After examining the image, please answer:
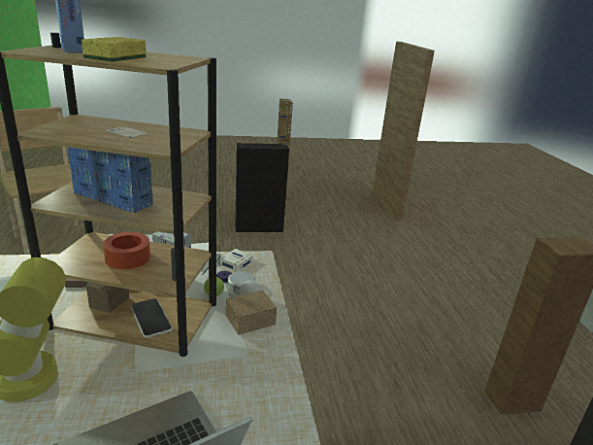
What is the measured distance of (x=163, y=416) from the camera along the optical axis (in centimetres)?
99.0

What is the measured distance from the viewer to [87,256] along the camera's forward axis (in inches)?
48.36

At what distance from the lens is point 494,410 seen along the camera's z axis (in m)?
2.115

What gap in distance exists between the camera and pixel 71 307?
129.8 cm

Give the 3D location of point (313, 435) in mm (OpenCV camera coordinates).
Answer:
(37, 452, 990)

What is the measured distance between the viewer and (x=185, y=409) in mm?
1011

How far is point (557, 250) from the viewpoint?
5.814ft

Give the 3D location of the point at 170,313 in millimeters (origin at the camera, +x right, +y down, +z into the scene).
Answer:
(-354, 256, 1309)

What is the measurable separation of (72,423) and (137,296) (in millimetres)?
444

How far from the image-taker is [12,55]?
93.1cm

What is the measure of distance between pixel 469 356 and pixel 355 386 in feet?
2.212

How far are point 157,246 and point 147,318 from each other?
0.198m

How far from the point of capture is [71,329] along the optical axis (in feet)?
3.996

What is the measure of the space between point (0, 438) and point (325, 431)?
4.304 ft

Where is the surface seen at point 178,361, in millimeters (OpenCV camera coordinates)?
(-293, 346, 1155)

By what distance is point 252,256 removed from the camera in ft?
5.260
